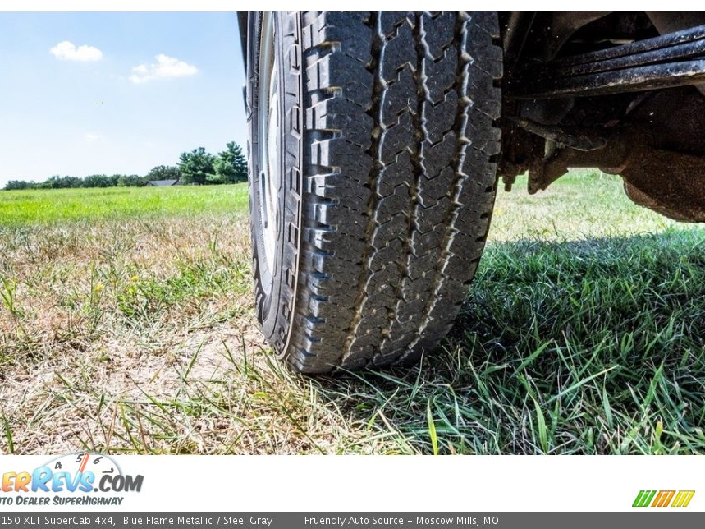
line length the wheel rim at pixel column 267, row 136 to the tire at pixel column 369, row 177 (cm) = 42.0
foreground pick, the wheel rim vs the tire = tire
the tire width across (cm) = 25.2
